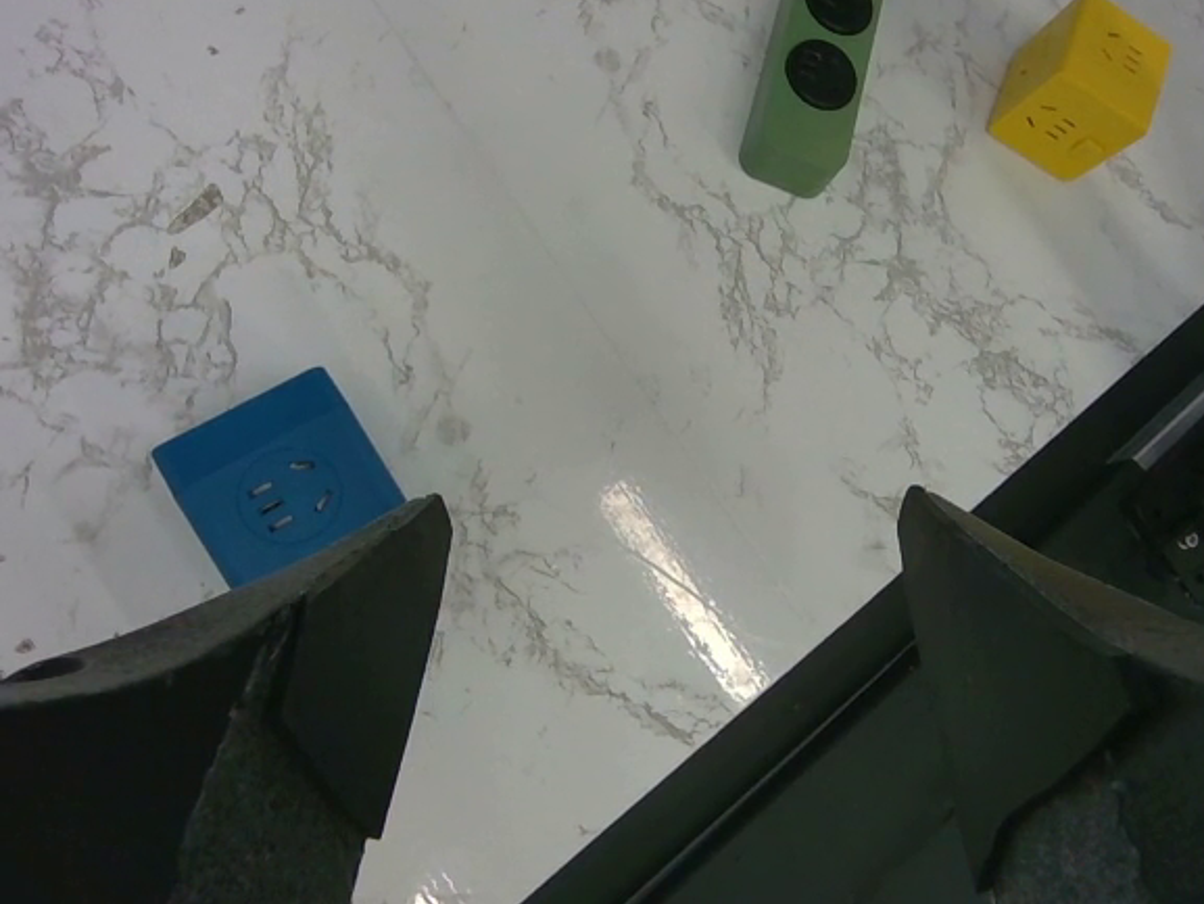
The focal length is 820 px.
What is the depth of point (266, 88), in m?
0.343
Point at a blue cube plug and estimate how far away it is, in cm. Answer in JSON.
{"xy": [280, 474], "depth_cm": 26.2}
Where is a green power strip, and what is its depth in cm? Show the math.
Pixel: (804, 109)
Endpoints: (772, 34), (869, 58)
Size in the image = √((869 - 772)² + (58 - 34)²) = 100 px
Physical size ≈ 5.0 cm
Depth = focal length · physical size / size in the image = 820 · 5.0 / 100 = 41.0 cm
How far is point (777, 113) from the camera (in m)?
0.380
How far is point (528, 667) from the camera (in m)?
0.329
